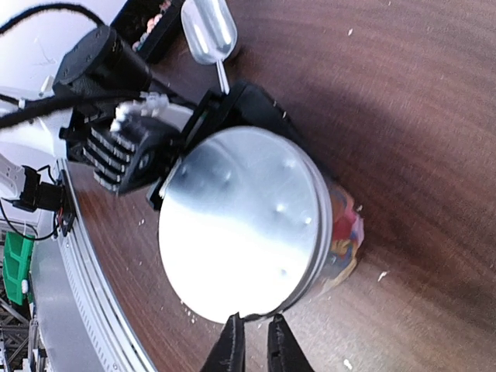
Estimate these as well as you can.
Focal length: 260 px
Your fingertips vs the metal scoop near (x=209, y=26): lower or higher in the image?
lower
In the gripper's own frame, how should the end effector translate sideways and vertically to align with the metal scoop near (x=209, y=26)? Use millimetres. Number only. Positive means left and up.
50, 147
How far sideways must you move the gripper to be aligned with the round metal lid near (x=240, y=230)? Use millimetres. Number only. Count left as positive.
6
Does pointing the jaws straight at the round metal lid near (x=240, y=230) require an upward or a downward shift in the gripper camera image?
up
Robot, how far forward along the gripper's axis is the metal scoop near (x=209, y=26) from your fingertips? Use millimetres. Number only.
246
